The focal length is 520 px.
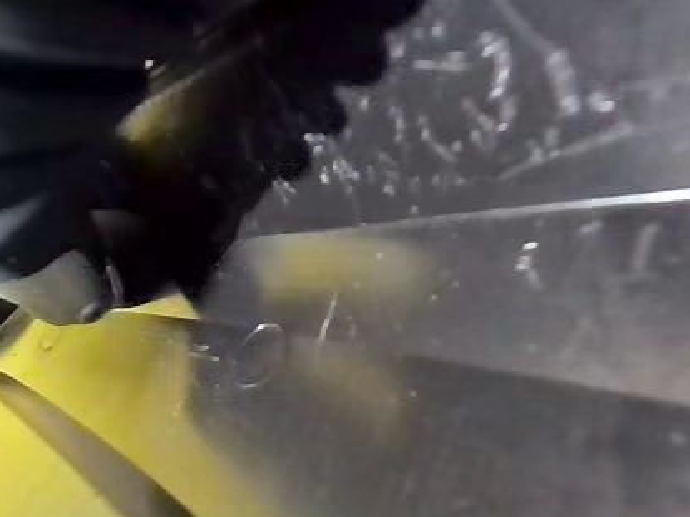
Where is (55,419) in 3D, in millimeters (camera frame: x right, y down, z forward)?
(-70, 39, 117)

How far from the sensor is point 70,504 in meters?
0.09

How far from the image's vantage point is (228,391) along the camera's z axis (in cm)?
10.3

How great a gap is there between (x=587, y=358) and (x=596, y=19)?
46mm

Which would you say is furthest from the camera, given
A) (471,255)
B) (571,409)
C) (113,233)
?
(113,233)

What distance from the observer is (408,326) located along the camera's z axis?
0.09m

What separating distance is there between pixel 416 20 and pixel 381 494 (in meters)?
0.07

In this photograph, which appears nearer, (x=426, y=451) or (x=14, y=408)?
(x=426, y=451)

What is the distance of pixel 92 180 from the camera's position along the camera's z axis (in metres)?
0.10

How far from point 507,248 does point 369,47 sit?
1.68 inches

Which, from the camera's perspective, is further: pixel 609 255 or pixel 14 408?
pixel 14 408

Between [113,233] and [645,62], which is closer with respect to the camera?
[645,62]

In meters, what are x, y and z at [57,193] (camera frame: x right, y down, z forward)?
(-0.049, -0.011, 0.085)

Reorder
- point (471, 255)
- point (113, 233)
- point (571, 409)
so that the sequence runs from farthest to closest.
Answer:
point (113, 233)
point (471, 255)
point (571, 409)

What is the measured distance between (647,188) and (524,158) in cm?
1.8

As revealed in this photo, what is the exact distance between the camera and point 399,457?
7.7cm

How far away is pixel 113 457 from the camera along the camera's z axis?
10.2cm

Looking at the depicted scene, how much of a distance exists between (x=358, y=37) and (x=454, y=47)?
0.057 feet

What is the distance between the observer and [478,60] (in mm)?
89

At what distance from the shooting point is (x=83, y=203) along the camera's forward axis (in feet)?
0.34

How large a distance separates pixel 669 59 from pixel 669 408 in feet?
0.15

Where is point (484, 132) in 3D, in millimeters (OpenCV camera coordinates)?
(23, -21, 94)

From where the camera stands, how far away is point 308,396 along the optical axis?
93mm
